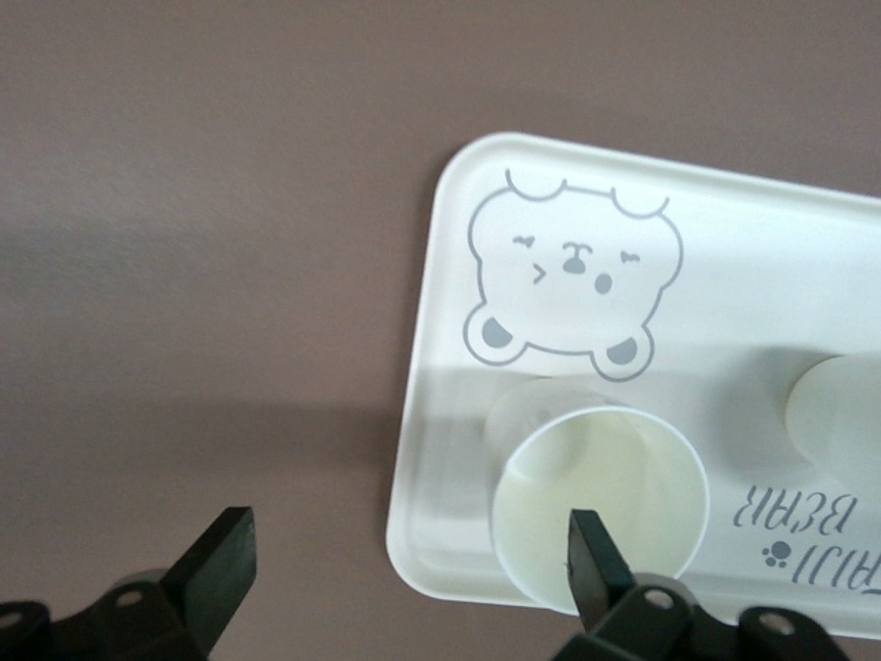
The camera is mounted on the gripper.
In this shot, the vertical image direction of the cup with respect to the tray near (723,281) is down.
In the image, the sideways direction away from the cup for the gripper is left.
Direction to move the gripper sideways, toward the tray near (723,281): right.
